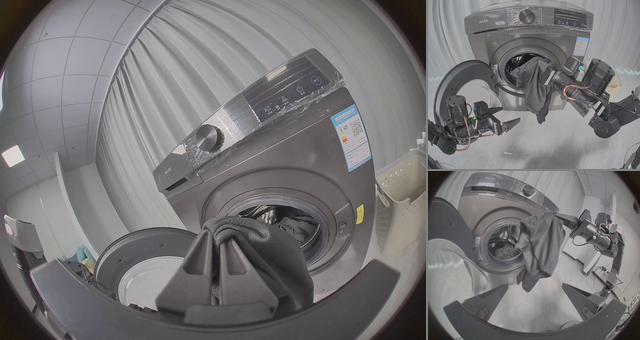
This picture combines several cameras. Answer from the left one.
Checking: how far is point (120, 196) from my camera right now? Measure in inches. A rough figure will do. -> 81 inches.
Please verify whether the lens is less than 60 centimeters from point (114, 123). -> No.
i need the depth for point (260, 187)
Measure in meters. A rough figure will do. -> Roughly 0.25 meters from the viewpoint.
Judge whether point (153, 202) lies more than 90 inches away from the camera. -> No.
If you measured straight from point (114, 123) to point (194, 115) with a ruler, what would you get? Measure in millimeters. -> approx 1614 millimeters
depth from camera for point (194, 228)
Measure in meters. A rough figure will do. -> Looks like 0.40 meters.
